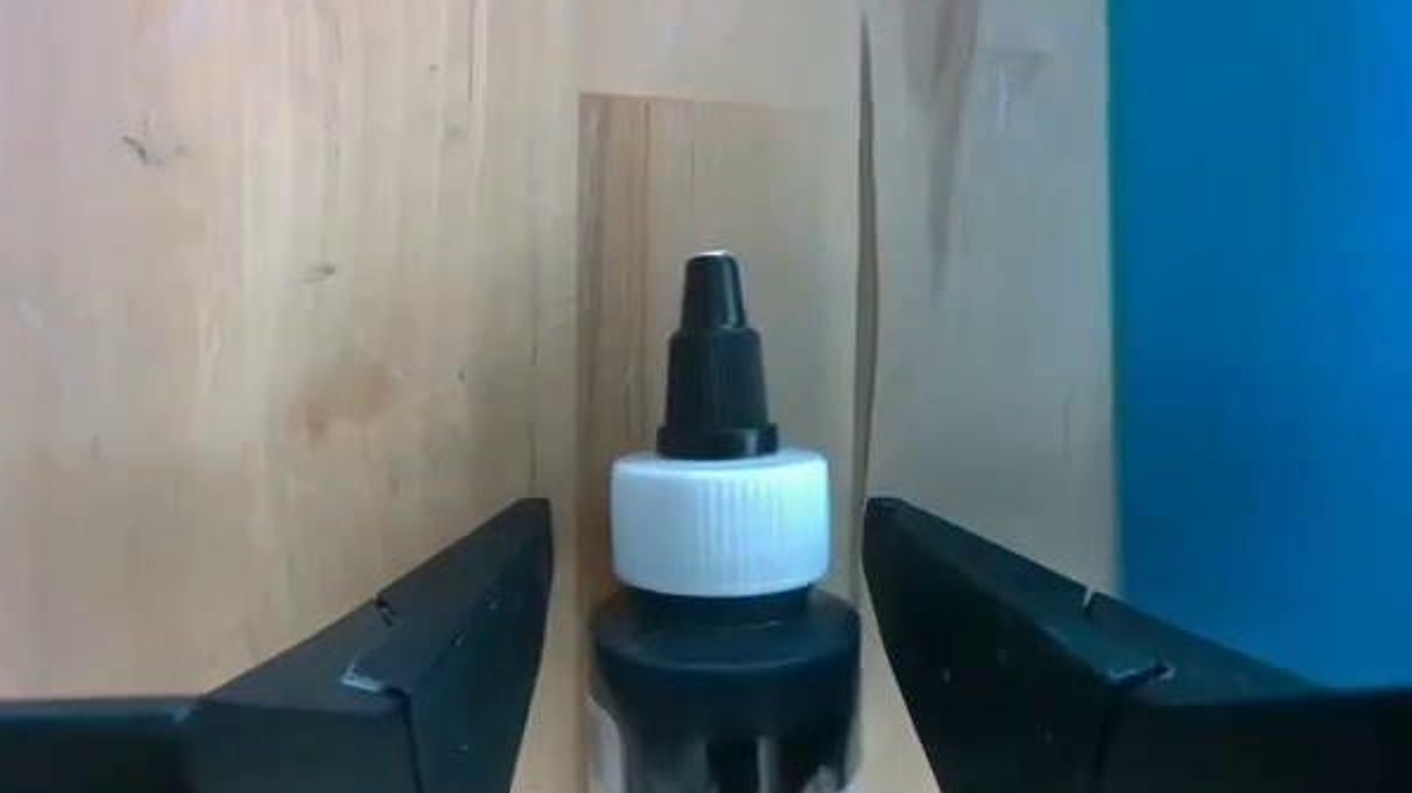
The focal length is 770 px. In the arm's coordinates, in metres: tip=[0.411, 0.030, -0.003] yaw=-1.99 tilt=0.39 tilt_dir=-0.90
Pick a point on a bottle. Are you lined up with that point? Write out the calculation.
Bottle: at (728, 645)
Going straight down, the gripper lands at: (729, 543)
Error right in the image ≈ -0.006 m
Error up in the image ≈ -0.008 m
Image right, in the arm's axes = (cos(yaw), sin(yaw)) = (cos(-1.99), sin(-1.99)) = (-0.407, -0.913)
Image up, in the arm's axes = (-sin(yaw), cos(yaw)) = (0.913, -0.407)
Move = error right * image right + error up * image up = -0.006 * (-0.407, -0.913) + (-0.008) * (0.913, -0.407) = (-0.005, 0.009) m
New position = tip + move = (0.411, 0.030) + (-0.005, 0.009) = (0.406, 0.039) m
Distance to move = sqrt((-0.005)^2 + 0.009^2) = 0.010 m
Lined up (within 0.02 m)? 0.010 < 0.02, so yes
